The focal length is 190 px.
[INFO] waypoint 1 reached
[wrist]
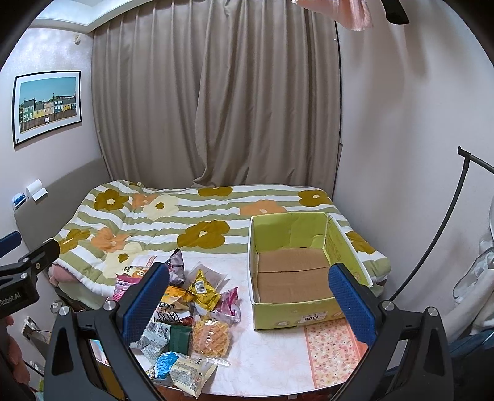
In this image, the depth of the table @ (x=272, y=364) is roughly 29 centimeters.
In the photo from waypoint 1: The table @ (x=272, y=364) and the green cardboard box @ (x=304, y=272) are 29 centimeters apart.
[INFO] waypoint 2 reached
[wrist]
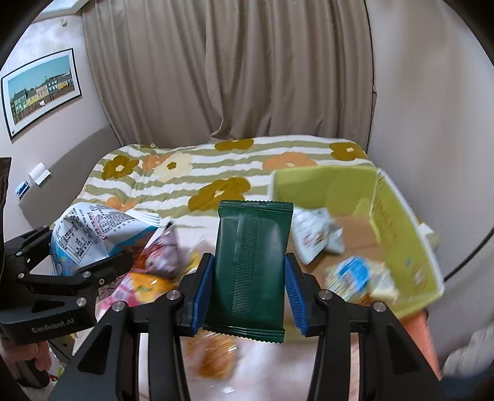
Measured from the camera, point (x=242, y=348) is 25 centimeters away.
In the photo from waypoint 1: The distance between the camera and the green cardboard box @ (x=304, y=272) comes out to 51 centimeters.
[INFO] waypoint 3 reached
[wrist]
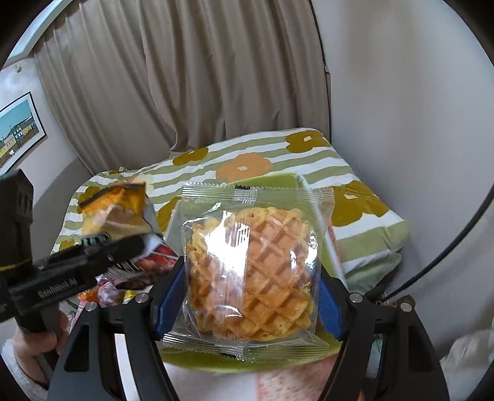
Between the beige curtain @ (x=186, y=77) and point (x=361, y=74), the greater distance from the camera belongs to the beige curtain @ (x=186, y=77).
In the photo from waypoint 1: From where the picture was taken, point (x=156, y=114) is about 135 centimeters away.
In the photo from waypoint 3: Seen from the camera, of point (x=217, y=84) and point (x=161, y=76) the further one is point (x=217, y=84).
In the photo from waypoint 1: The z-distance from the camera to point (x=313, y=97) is 128 centimeters.
